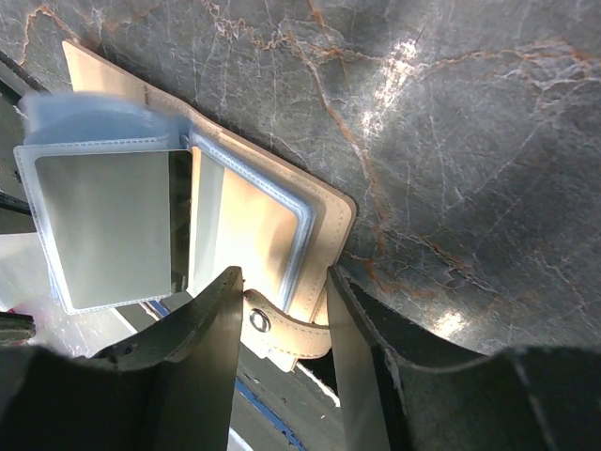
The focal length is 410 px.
Next, the distance between the spot at (502, 256) and the spot at (454, 141). Measure in inches. -> 1.3 inches
Next, the distance between the spot at (485, 131) and the spot at (400, 190). Measure in inches. -> 1.1 inches
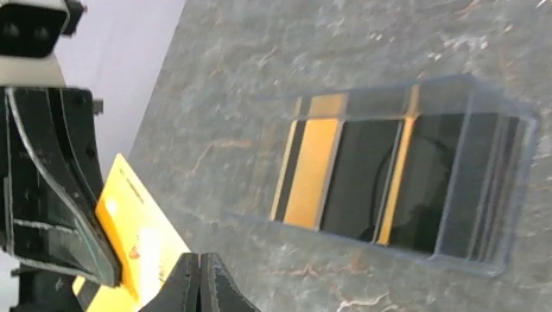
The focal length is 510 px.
Next, the distance between the spot at (544, 278) and the spot at (445, 89). Measure in inches. -> 5.3 inches
Next, the distance between the spot at (296, 139) and the spot at (349, 121). Measure in inches. -> 2.1 inches
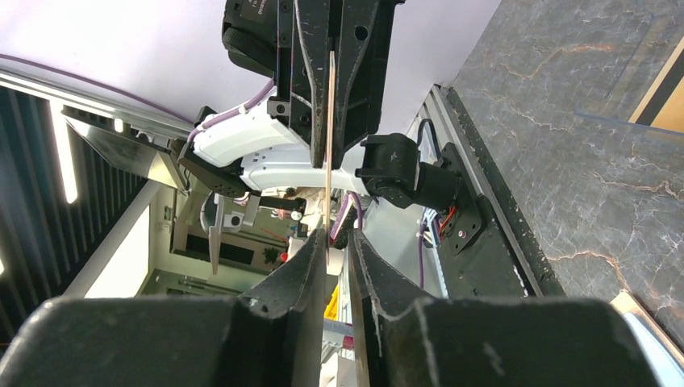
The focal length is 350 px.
Next, the distance between the spot at (616, 272) and the spot at (668, 25). Measure in inches. -> 8.1 inches
Next, the distance between the spot at (548, 180) and the spot at (380, 39). Measure in inches. -> 9.7 inches
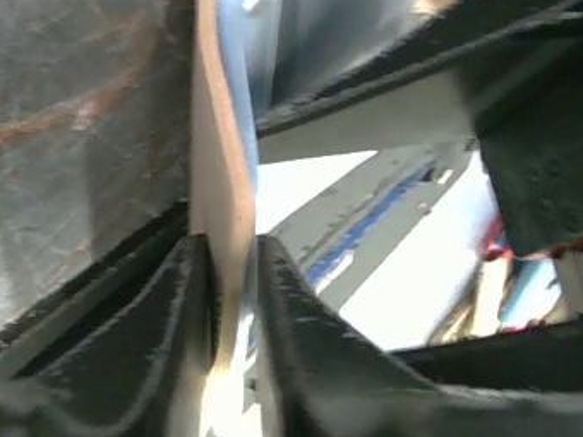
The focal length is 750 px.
Next, the distance between the spot at (410, 48) and the spot at (420, 371). Measure in inches. -> 2.7 inches
Next, the distance between the spot at (124, 67) and the spot at (108, 287). Measure in inches. -> 2.4 inches
